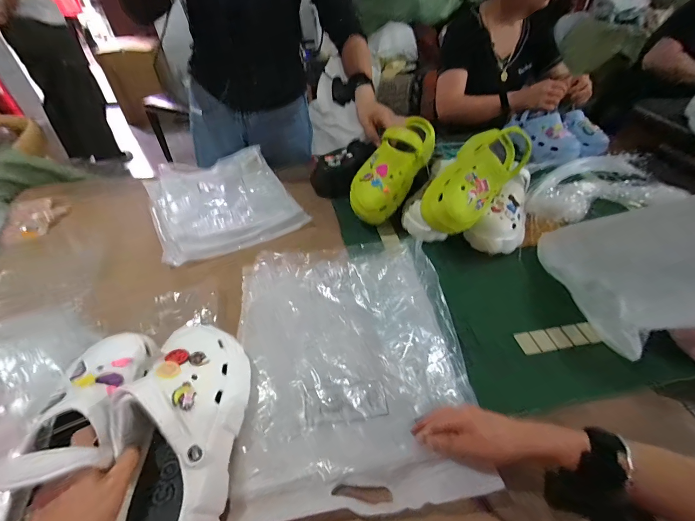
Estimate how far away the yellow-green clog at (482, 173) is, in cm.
65.4
